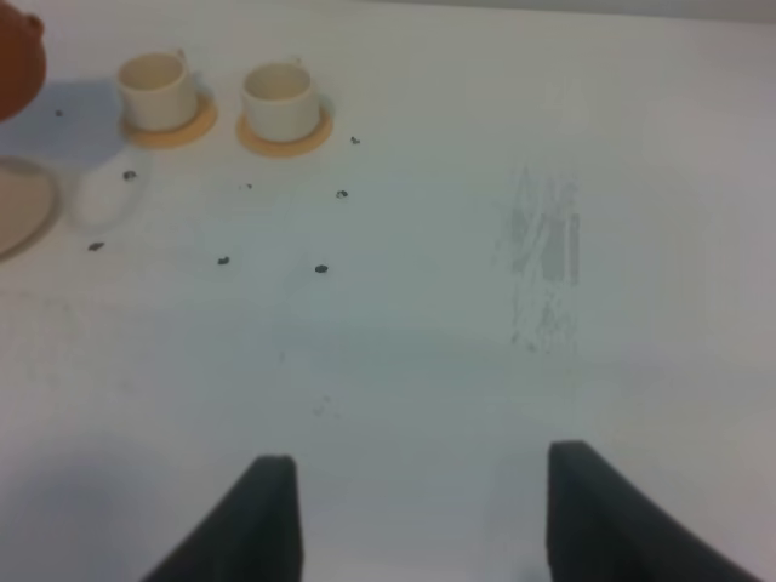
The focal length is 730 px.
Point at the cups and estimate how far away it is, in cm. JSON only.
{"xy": [155, 89], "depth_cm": 56.5}
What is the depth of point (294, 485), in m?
0.114
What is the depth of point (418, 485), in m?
0.374
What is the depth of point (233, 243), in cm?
49.3
